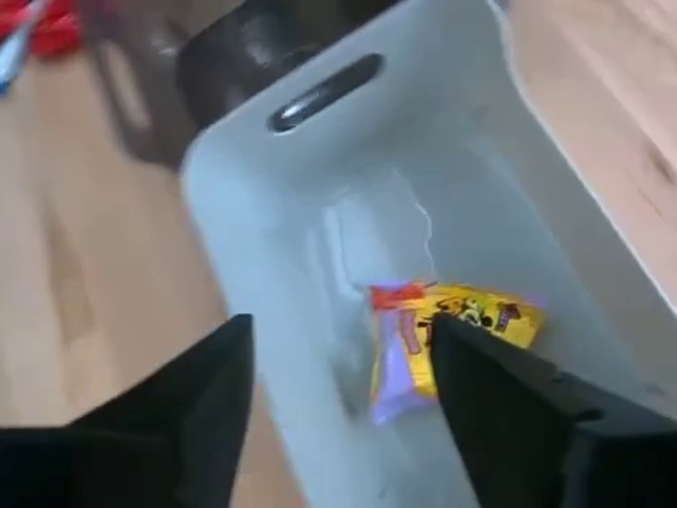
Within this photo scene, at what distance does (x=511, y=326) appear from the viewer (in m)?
0.20

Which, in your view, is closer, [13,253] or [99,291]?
[99,291]

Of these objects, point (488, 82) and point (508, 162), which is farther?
point (508, 162)

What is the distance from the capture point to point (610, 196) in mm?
223

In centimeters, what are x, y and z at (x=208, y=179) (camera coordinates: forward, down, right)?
(19.1, -3.1, -5.6)

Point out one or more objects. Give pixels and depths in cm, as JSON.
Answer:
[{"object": "yellow candy packet", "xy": [416, 364], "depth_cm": 20.7}]

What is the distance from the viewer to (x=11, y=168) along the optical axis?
32.1 centimetres

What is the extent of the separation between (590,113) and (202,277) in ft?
0.73

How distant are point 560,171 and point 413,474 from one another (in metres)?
0.15

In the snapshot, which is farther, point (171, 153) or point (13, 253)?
point (13, 253)

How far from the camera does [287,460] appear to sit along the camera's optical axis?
0.24 meters

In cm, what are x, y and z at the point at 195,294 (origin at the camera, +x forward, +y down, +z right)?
(26.8, 2.4, -8.6)

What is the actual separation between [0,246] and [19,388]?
4.09 inches

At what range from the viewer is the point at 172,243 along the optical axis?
0.28m

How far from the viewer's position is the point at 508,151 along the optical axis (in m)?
0.23

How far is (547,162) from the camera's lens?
0.641ft

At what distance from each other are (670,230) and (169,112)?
0.26 meters

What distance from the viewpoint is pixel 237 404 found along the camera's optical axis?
8.6 centimetres
